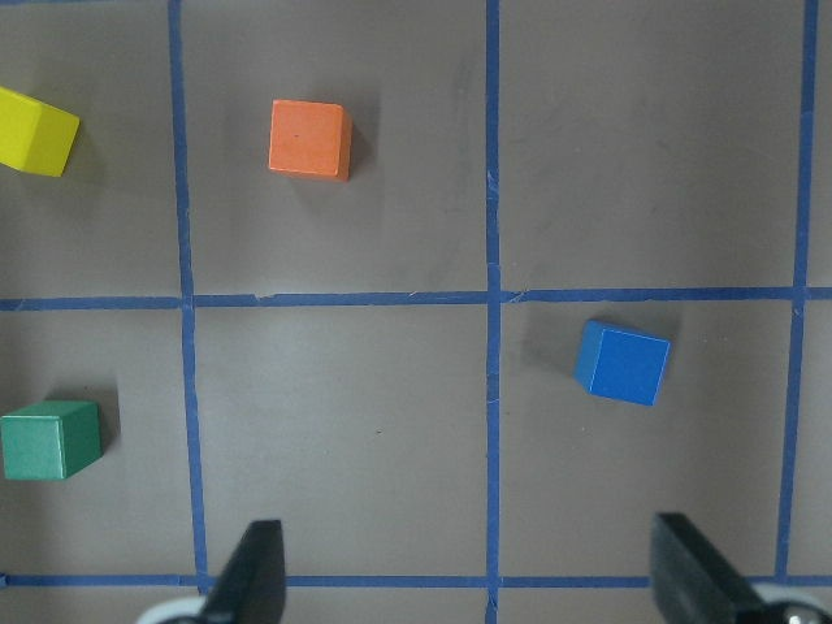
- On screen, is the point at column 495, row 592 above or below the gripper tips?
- below
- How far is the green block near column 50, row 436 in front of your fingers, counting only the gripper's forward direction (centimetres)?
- 28.3 centimetres
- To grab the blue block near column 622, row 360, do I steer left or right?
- right
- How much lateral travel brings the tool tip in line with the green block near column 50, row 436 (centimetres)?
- 28.8 centimetres to the left
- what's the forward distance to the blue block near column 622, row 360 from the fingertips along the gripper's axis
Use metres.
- 0.269 metres
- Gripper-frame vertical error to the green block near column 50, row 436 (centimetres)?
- 6.7 centimetres down
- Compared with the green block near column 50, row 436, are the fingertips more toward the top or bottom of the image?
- bottom
